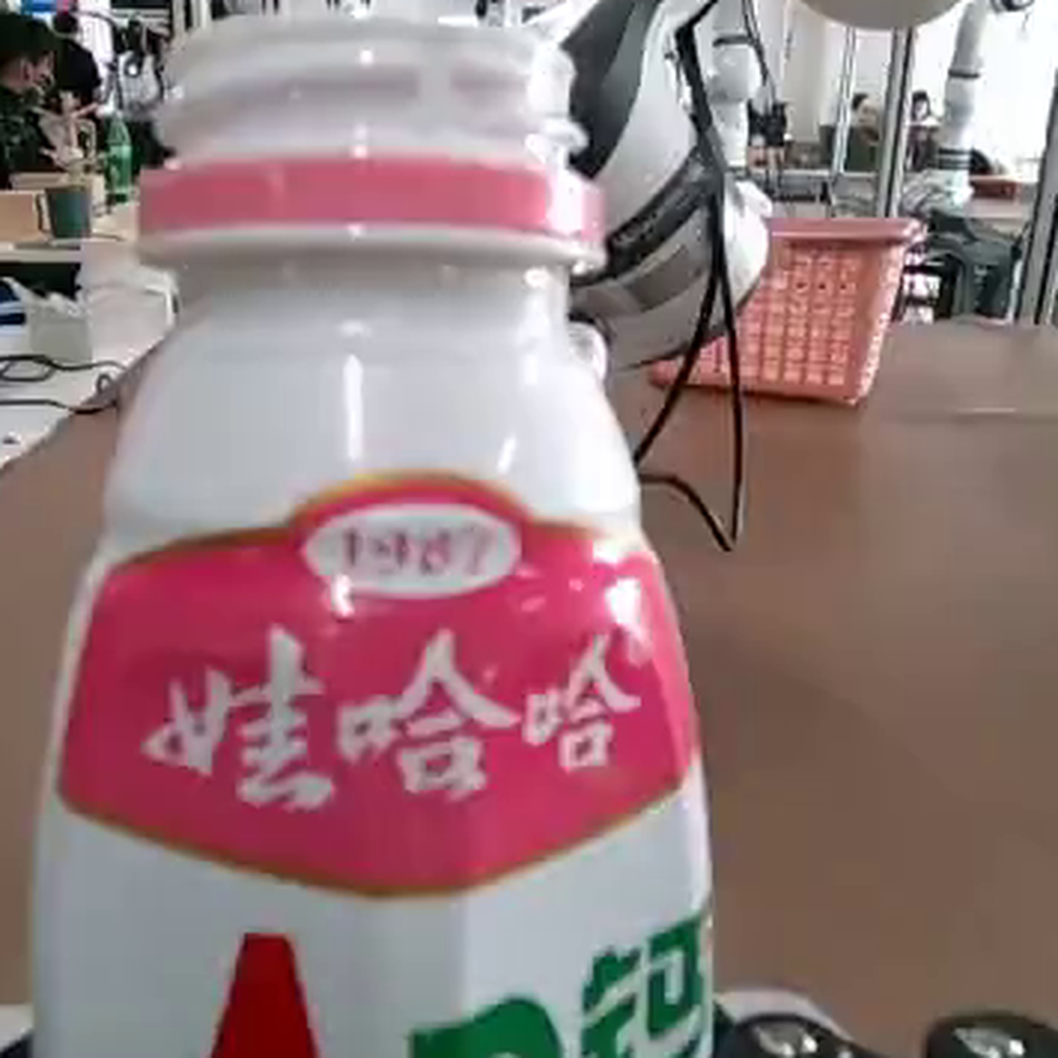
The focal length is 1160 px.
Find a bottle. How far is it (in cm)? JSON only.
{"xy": [374, 862], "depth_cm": 8.0}
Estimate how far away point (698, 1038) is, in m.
0.098
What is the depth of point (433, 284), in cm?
8.9
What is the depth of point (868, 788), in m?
0.499
